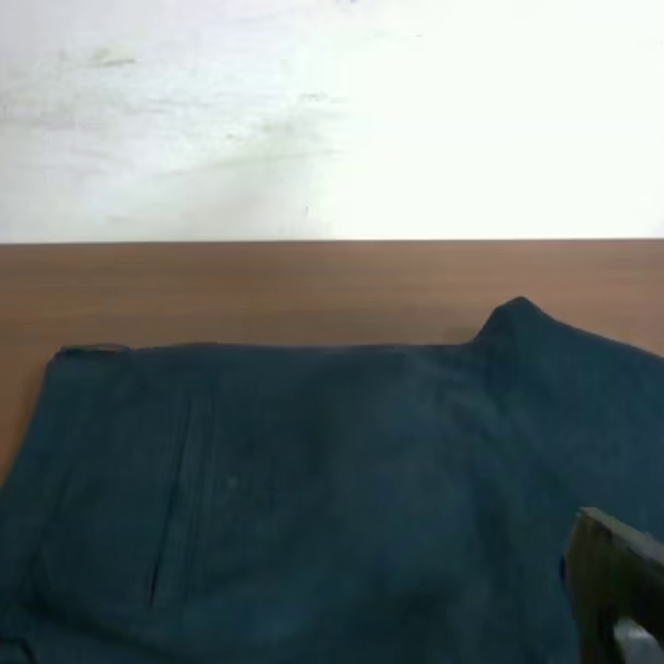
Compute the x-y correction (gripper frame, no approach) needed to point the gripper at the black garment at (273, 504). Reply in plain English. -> In the gripper's own frame, pointing the fingers straight at the black garment at (273, 504) calls for a shift of 0.1 inches to the left and 6.2 inches down.
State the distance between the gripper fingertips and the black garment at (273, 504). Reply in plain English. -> The distance separating the black garment from the fingertips is 9.6 inches.
